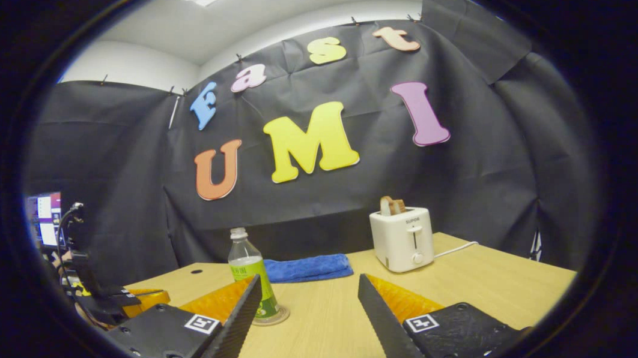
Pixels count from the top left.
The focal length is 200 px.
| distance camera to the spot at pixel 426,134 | 22.4 inches |
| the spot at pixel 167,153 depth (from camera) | 40.8 inches |
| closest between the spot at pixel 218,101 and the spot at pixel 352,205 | The spot at pixel 352,205 |
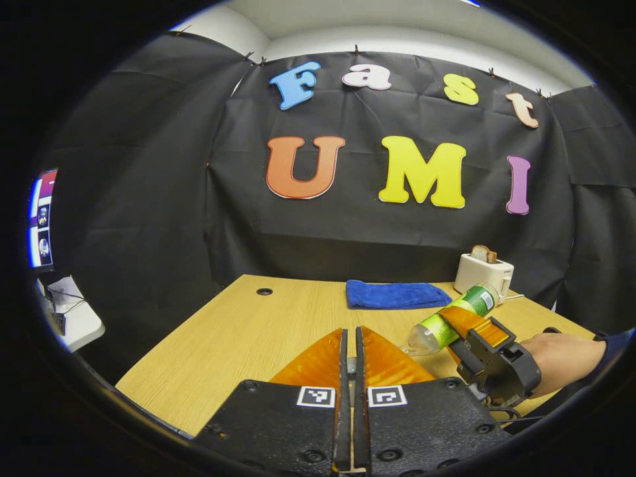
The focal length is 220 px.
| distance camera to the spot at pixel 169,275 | 25.8 inches |
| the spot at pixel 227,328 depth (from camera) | 16.6 inches |
